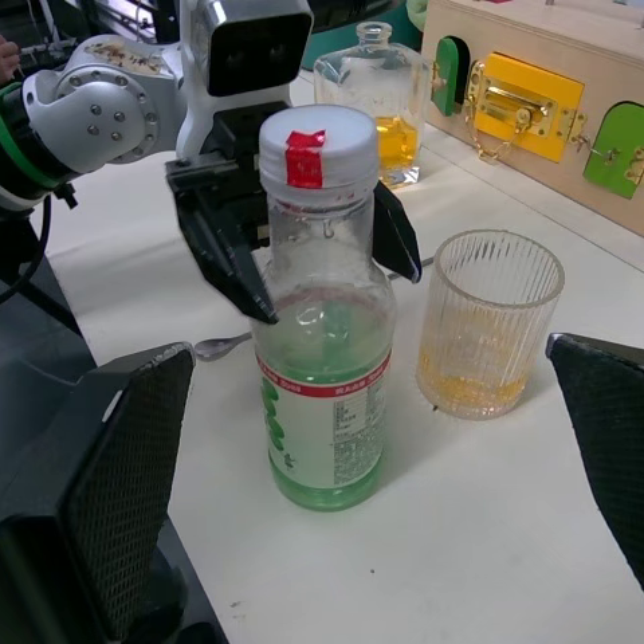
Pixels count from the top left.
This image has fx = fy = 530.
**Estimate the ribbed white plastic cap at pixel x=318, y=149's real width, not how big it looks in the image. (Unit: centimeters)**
3.7 cm

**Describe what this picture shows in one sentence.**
A robot arm's black gripper is around a capped plastic bottle of green liquid on a white table, with a glass holding a little amber liquid, a glass bottle and a wooden box with colourful little doors nearby.

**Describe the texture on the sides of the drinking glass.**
The glass has vertical ribs running around its sides.

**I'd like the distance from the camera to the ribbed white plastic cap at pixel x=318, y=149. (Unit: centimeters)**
15.6 cm

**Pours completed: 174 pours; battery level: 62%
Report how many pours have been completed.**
174 pours

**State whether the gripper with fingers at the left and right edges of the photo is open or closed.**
The gripper is open.

